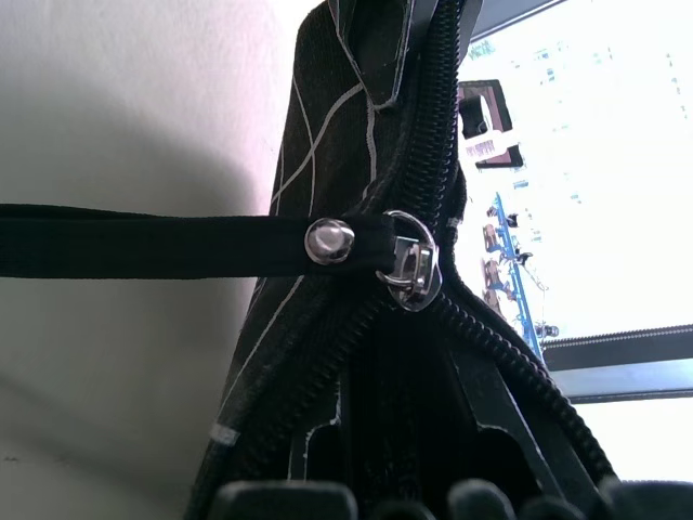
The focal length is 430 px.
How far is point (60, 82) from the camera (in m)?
0.12
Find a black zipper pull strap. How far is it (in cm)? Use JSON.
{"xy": [47, 241], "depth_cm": 6.5}
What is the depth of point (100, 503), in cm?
10.4
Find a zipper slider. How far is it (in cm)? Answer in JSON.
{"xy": [415, 282], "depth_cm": 6.7}
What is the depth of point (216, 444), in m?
0.07
